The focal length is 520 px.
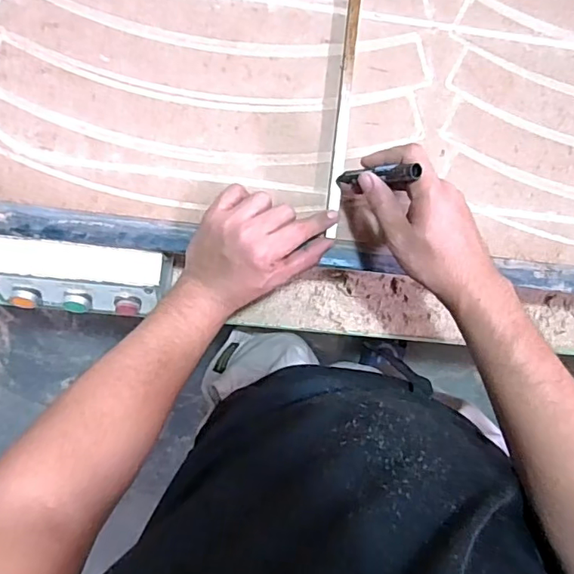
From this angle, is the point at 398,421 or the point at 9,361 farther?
the point at 9,361

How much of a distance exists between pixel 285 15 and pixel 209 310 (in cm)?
32.0

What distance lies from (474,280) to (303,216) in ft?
0.603

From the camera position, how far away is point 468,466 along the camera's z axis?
0.382 meters

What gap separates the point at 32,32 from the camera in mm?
545

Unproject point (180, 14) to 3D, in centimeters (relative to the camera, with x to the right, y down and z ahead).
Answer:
(-11.0, -28.6, 54.5)

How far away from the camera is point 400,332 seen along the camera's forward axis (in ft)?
2.235

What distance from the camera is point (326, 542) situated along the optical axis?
0.943ft

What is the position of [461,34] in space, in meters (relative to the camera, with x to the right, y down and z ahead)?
(0.192, -0.279, 0.554)

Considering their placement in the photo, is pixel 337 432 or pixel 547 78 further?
pixel 547 78

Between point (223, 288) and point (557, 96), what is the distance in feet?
1.402

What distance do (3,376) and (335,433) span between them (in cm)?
132.7

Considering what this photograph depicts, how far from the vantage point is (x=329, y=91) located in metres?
0.553

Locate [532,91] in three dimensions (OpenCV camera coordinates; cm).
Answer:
(27.5, -21.9, 56.0)

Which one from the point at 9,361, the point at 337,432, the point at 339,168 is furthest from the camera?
the point at 9,361

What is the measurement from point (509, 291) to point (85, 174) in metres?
0.431

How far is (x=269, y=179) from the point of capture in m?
0.557

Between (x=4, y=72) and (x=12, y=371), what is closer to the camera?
(x=4, y=72)

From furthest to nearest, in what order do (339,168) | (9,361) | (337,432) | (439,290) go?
(9,361) > (339,168) > (439,290) > (337,432)

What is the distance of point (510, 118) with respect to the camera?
1.829 feet

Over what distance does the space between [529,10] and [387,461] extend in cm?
51.5

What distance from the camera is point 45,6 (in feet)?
1.776

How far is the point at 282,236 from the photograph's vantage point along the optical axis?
503 millimetres
